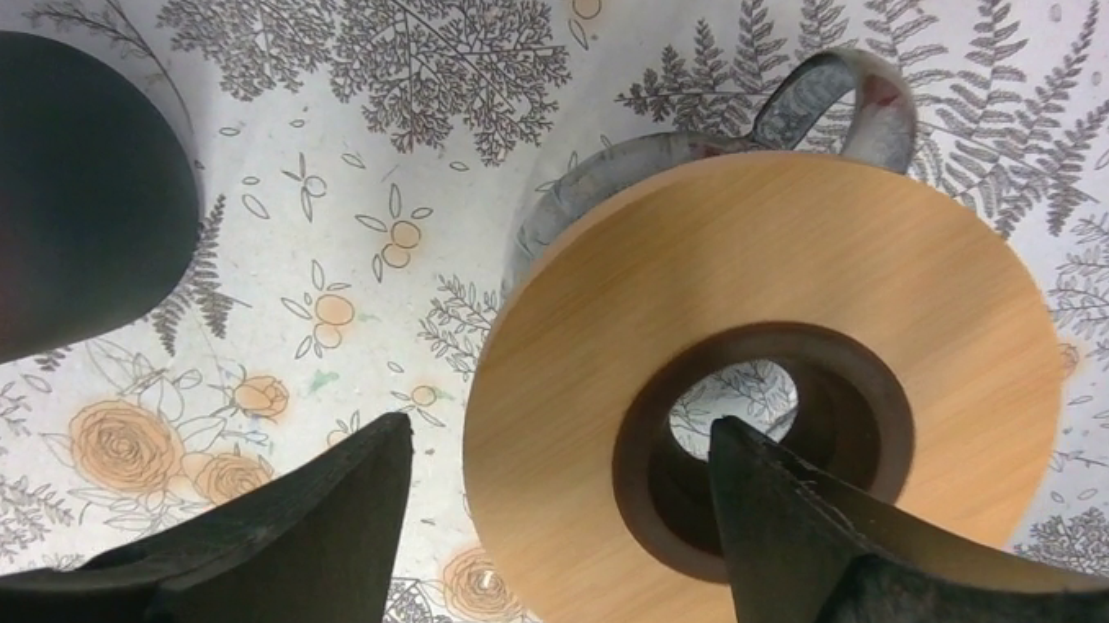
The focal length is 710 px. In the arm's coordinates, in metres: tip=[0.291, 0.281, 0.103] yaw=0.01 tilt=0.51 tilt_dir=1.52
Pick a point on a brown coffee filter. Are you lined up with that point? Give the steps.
Brown coffee filter: at (794, 259)
Going straight down, the gripper lands at: (559, 431)
Error right in the image ≈ 0.041 m
Error up in the image ≈ 0.040 m
Image right, in the arm's axes = (cos(yaw), sin(yaw)) = (cos(0.01), sin(0.01)) = (1.000, 0.010)
Image up, in the arm's axes = (-sin(yaw), cos(yaw)) = (-0.010, 1.000)
Move = error right × image right + error up × image up = 0.041 × (1.000, 0.010) + 0.040 × (-0.010, 1.000) = (0.041, 0.040) m
New position = tip + move = (0.291, 0.281) + (0.041, 0.040) = (0.332, 0.321) m
Length of the move = √(0.041² + 0.040²) = 0.057 m
Lined up (within 0.02 m)? 0.057 ≥ 0.02, so no
